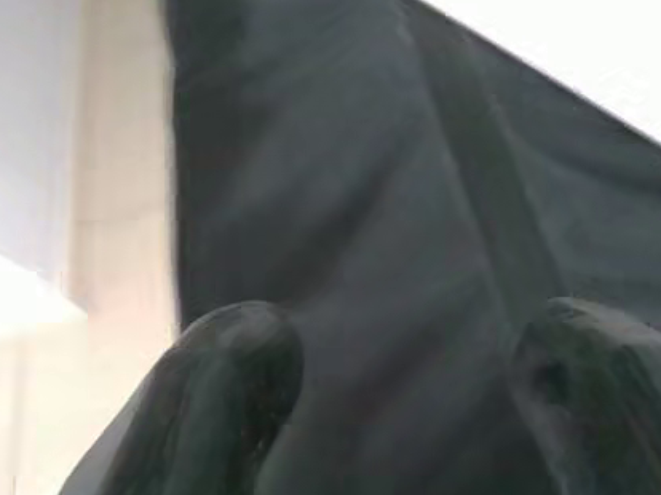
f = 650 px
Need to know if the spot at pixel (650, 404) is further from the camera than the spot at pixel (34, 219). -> no
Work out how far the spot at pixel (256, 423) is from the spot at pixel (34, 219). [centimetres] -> 85.6 centimeters
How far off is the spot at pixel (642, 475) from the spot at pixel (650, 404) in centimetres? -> 0.7 centimeters
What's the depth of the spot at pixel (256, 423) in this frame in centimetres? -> 7.9 centimeters
